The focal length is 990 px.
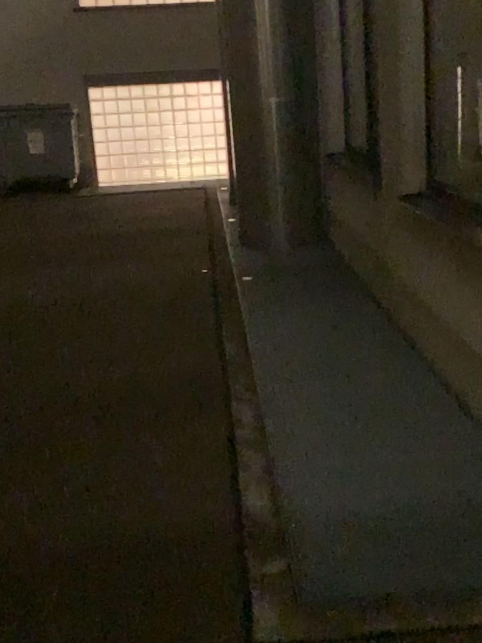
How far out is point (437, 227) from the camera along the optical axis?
15.7 ft

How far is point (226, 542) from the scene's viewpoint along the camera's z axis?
3.40 m

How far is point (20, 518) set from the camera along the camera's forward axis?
12.5 ft

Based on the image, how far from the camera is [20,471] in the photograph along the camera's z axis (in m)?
4.24

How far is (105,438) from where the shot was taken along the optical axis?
4.50 meters

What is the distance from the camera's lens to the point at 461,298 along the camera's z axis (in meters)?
4.38

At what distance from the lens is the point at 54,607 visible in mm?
3119

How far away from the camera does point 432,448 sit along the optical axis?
404cm

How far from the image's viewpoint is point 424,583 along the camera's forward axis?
9.85 ft
